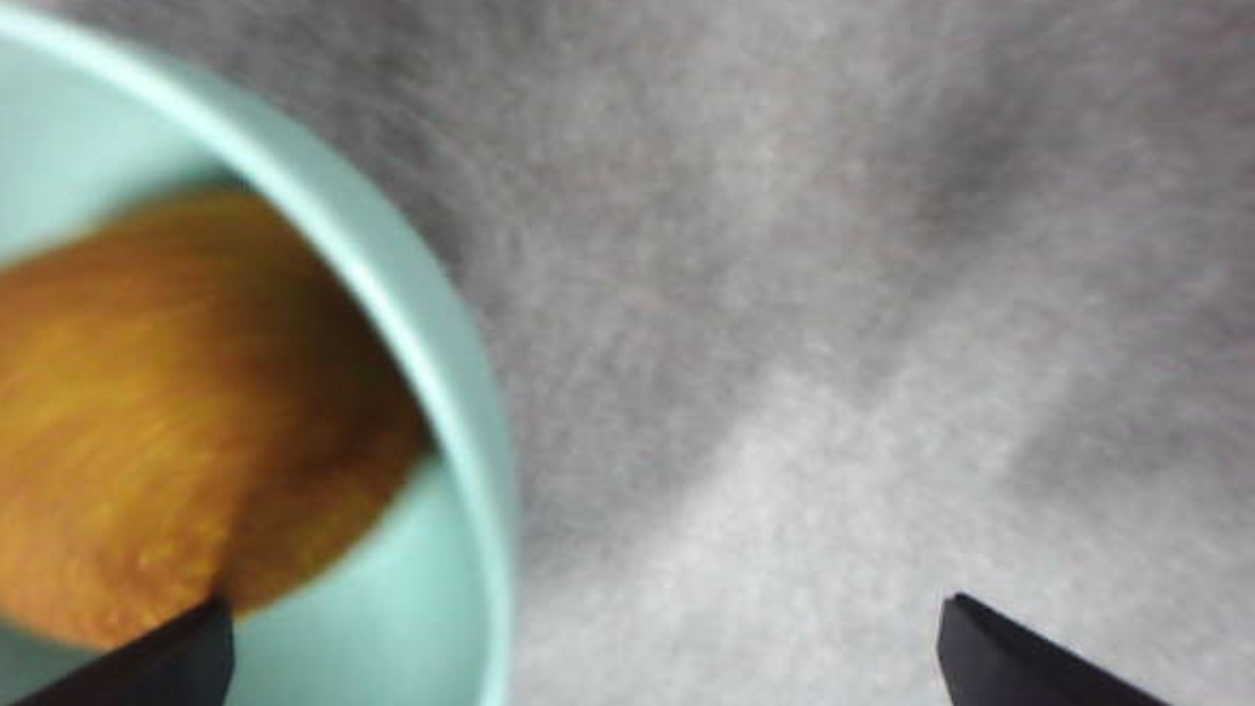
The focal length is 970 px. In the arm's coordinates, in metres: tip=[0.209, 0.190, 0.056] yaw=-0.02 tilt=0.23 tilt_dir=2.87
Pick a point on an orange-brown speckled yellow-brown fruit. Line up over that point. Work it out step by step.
Orange-brown speckled yellow-brown fruit: at (158, 418)
Going straight down, the gripper lands at: (633, 520)
Gap right in the picture ~ -0.048 m
Gap up in the picture ~ 0.028 m
Picture right, in the arm's axes = (cos(yaw), sin(yaw)) = (cos(-0.02), sin(-0.02)) = (1.000, -0.020)
Picture up, in the arm's axes = (-sin(yaw), cos(yaw)) = (0.020, 1.000)
Move = gap right * picture right + gap up * picture up = -0.048 * (1.000, -0.020) + 0.028 * (0.020, 1.000) = (-0.047, 0.029) m
Goal = tip + move = (0.209, 0.190) + (-0.047, 0.029) = (0.162, 0.219) m
Distance to move = sqrt((-0.047)**2 + 0.029**2) = 0.055 m
Lined up already (within 0.02 m)? 0.055 >= 0.02, so no
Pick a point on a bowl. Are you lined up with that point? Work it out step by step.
Bowl: at (33, 128)
Going straight down, the gripper lands at: (633, 520)
Gap right in the picture ~ -0.070 m
Gap up in the picture ~ 0.059 m
Picture right, in the arm's axes = (cos(yaw), sin(yaw)) = (cos(-0.02), sin(-0.02)) = (1.000, -0.020)
Picture up, in the arm's axes = (-sin(yaw), cos(yaw)) = (0.020, 1.000)
Move = gap right * picture right + gap up * picture up = -0.070 * (1.000, -0.020) + 0.059 * (0.020, 1.000) = (-0.069, 0.060) m
Goal = tip + move = (0.209, 0.190) + (-0.069, 0.060) = (0.140, 0.250) m
Distance to move = sqrt((-0.069)**2 + 0.060**2) = 0.091 m
Lined up (within 0.02 m)? 0.091 >= 0.02, so no
